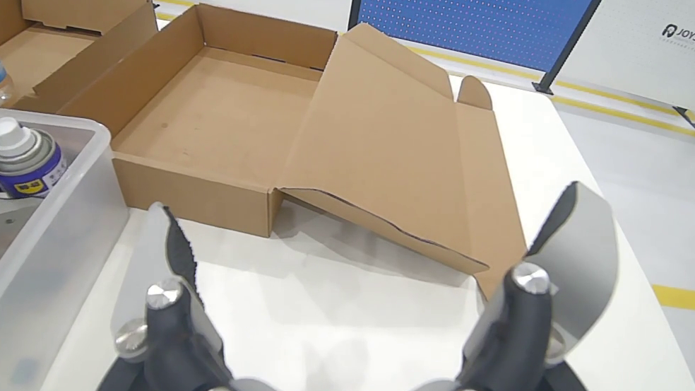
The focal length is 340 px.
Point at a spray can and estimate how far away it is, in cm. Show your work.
Position in the image: (23, 159)
Edges: (7, 193), (36, 129)
Size in pixels = √((36 - 7)² + (193 - 129)²) = 70 px
Physical size ≈ 4.6 cm
Depth = focal length · physical size / size in pixels = 340 · 4.6 / 70 = 22.3 cm
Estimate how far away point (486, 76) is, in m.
2.263
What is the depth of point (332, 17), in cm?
223.7
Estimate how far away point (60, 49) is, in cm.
45.6
